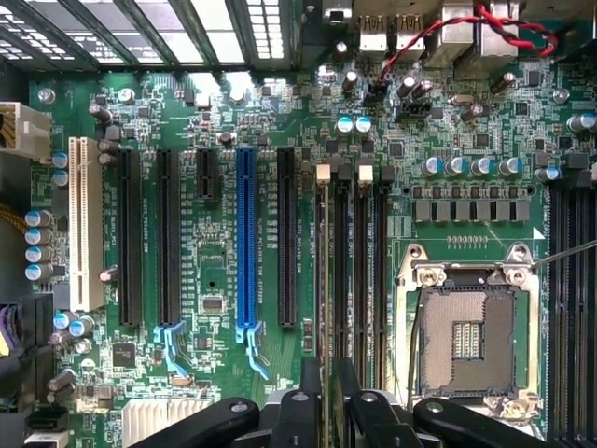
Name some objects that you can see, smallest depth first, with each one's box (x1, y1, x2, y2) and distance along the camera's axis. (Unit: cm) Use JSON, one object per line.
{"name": "white plastic connector", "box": [0, 102, 51, 161], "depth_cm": 17.0}
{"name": "black expansion slot", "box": [373, 166, 395, 390], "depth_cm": 17.3}
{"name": "black expansion slot", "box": [333, 165, 352, 357], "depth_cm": 17.7}
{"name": "white expansion slot", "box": [69, 137, 104, 312], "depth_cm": 17.9}
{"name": "silver capacitor", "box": [411, 79, 433, 99], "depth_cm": 18.0}
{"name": "silver capacitor", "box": [396, 77, 416, 98], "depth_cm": 18.1}
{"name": "silver capacitor", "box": [460, 104, 483, 122], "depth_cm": 18.3}
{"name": "black expansion slot", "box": [156, 150, 181, 326], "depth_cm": 18.4}
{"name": "blue expansion slot", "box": [236, 147, 268, 380], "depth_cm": 18.4}
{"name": "black expansion slot", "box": [196, 148, 220, 202], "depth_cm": 18.4}
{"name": "black expansion slot", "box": [277, 147, 298, 328], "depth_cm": 18.4}
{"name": "silver capacitor", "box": [445, 157, 465, 176], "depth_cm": 18.5}
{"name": "green computer motherboard", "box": [31, 60, 595, 448], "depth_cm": 18.5}
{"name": "silver capacitor", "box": [422, 157, 439, 176], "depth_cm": 18.5}
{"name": "silver capacitor", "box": [471, 158, 491, 176], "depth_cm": 18.5}
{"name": "silver capacitor", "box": [498, 158, 520, 176], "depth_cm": 18.5}
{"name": "black expansion slot", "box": [116, 149, 143, 327], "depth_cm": 18.6}
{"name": "silver capacitor", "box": [47, 369, 75, 392], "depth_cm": 18.9}
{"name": "black expansion slot", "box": [353, 178, 371, 386], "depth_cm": 19.0}
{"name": "black expansion slot", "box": [548, 181, 597, 446], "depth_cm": 19.3}

